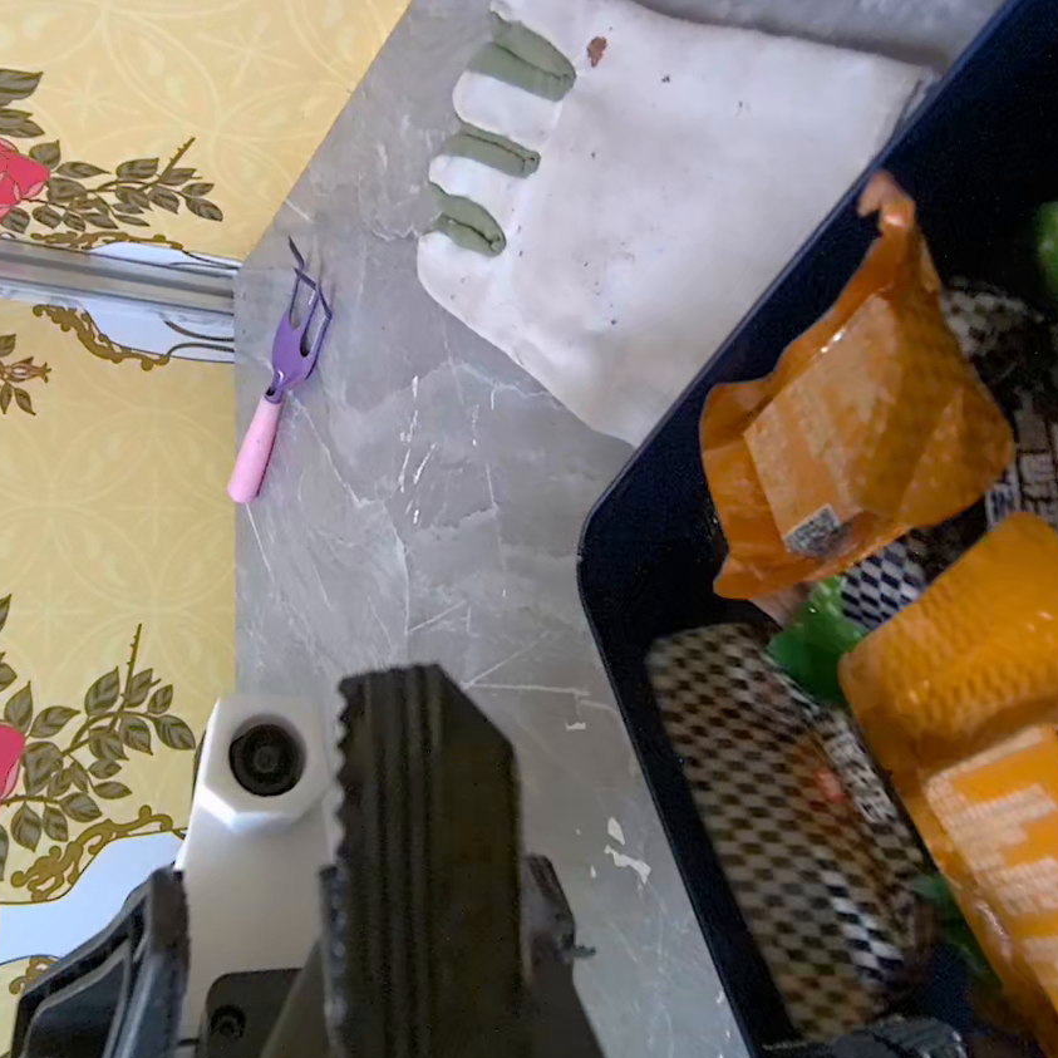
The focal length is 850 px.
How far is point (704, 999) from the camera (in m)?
0.27
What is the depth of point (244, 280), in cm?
79.1
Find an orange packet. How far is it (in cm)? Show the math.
Position in the image: (856, 447)
Edge pixels: (701, 440), (950, 333)
Size in pixels = √((950 - 701)² + (440 - 333)²) = 271 px
Physical size ≈ 5.6 cm
Distance = focal length · physical size / size in pixels = 850 · 5.6 / 271 = 17.6 cm
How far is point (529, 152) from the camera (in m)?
0.37
